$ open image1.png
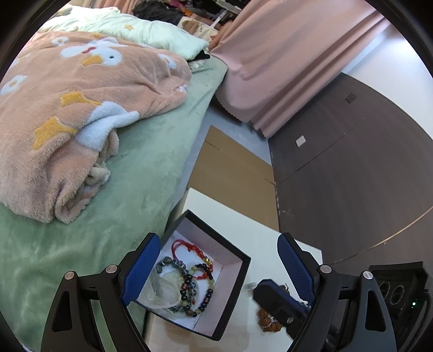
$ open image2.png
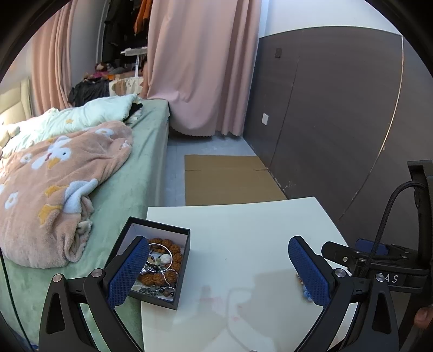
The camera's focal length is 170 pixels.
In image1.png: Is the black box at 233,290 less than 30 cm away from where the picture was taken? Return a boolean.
True
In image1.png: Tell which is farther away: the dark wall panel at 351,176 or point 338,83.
Point 338,83.
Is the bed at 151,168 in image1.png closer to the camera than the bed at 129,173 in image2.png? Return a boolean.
True
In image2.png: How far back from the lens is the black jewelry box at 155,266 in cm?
22.7 cm.
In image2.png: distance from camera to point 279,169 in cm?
118.0 cm.
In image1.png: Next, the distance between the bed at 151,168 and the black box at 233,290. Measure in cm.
21.7 cm.
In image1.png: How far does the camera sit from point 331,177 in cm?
85.5 cm.
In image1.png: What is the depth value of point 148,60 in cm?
28.8 cm.
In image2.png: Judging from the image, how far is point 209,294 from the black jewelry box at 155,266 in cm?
9.4 cm.
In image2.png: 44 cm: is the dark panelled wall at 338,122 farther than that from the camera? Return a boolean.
True
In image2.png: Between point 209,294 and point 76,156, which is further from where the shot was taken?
Point 76,156.
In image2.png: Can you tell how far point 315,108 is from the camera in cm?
75.6 cm.
